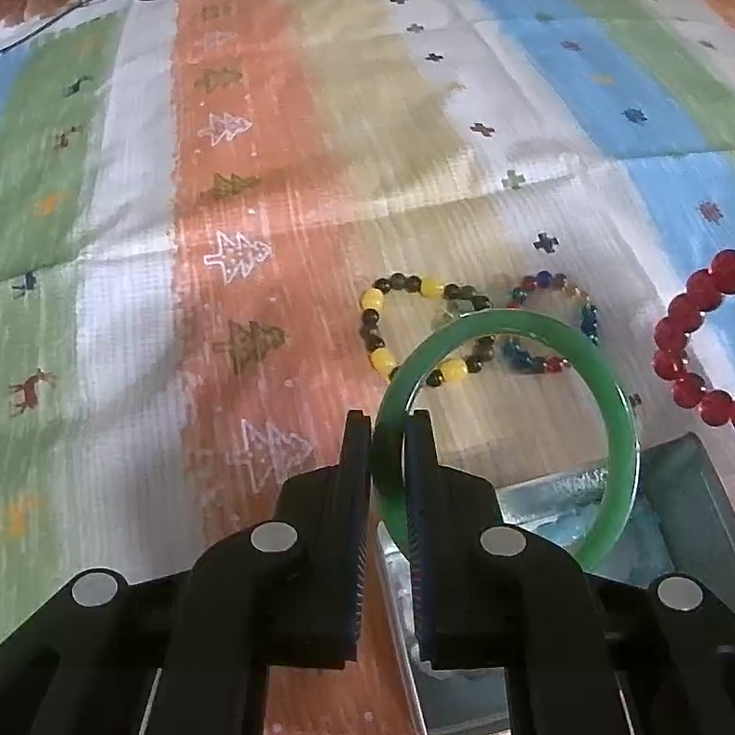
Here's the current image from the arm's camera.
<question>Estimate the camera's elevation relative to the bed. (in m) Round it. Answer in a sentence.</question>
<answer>The camera is 0.27 m above the bed.</answer>
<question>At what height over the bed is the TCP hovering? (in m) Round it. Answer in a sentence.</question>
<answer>The tool tip's height over the bed is 0.14 m.</answer>
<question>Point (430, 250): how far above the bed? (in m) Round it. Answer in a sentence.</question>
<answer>Point (430, 250) is 0.00 m above the bed.</answer>
